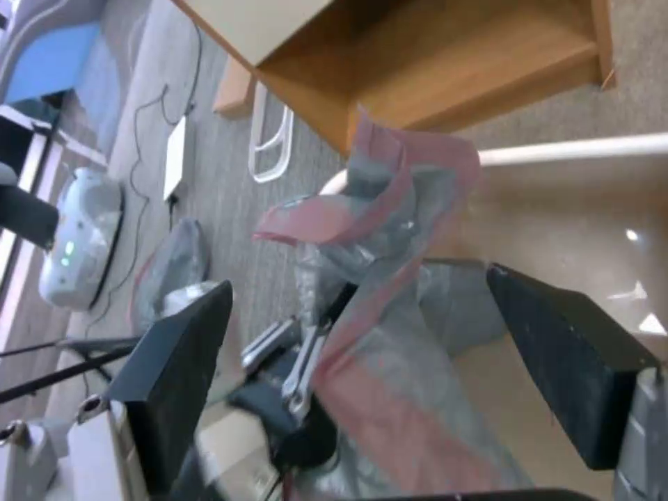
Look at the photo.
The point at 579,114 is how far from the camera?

It's 448 millimeters away.

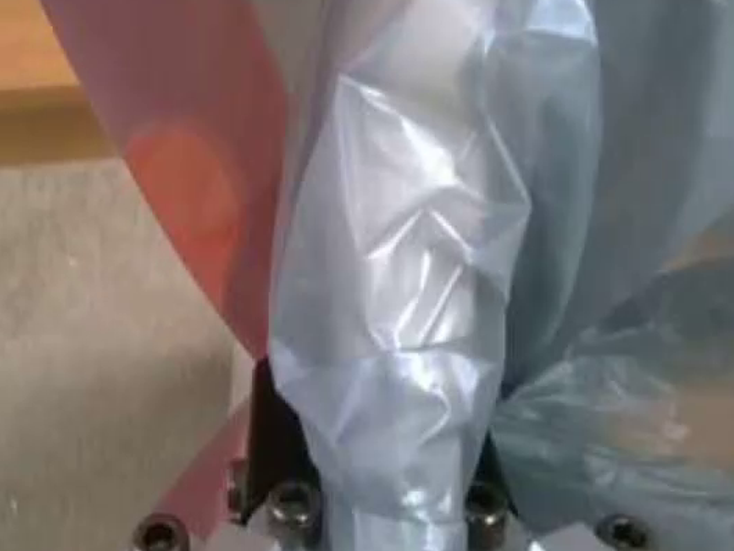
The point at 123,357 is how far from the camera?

It's 395 millimeters away.

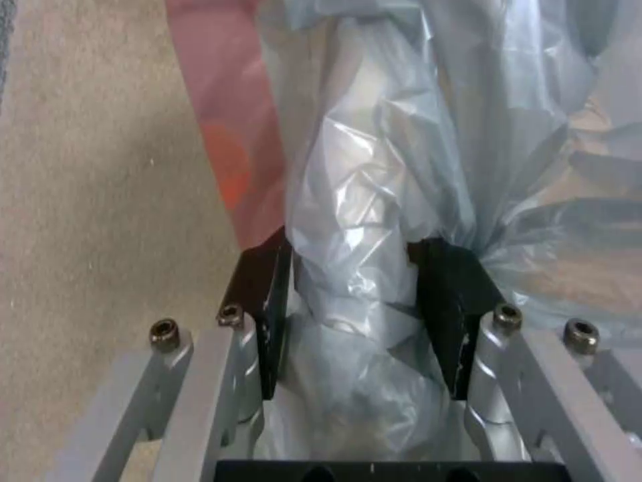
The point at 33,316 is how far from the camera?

It's 294 millimeters away.

